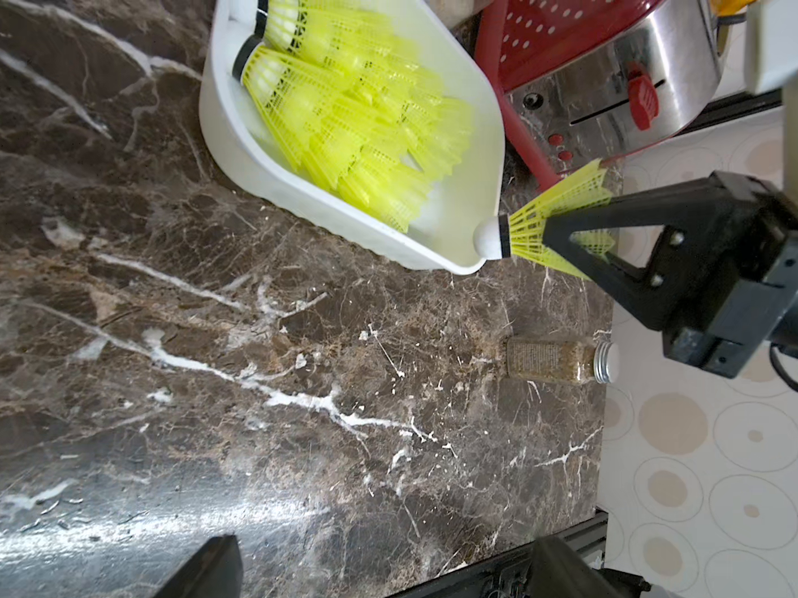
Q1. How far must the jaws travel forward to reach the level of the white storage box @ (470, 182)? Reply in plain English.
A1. The white storage box @ (470, 182) lies ahead of the gripper tips, along the gripper axis, by 323 millimetres.

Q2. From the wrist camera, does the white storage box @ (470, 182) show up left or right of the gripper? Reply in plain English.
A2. To line up with the white storage box @ (470, 182), the gripper must shift right.

